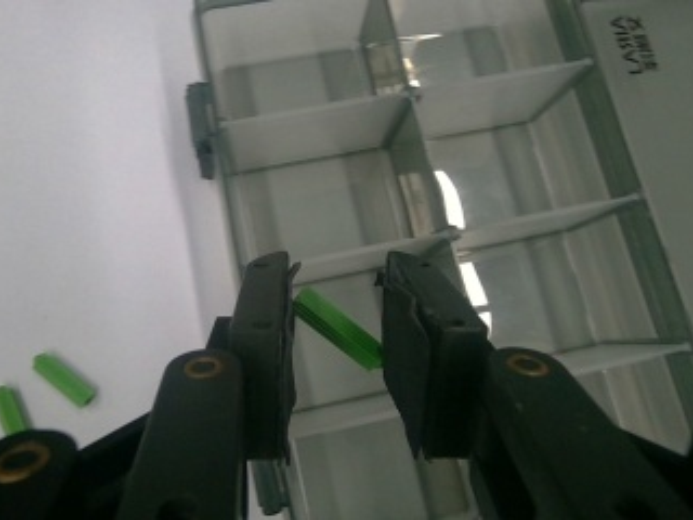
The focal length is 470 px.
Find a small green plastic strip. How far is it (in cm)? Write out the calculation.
Location: (61, 375)
Endpoints: (36, 355), (90, 401)
Apparent size = √((90 − 36)² + (401 − 355)²) = 71 px
Physical size ≈ 2.6 cm
Depth = focal length × physical size / apparent size = 470 × 2.6 / 71 = 17.2 cm
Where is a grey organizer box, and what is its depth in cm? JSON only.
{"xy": [401, 131], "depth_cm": 16.8}
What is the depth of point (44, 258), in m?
0.181
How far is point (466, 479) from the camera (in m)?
0.169
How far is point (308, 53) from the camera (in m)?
0.199
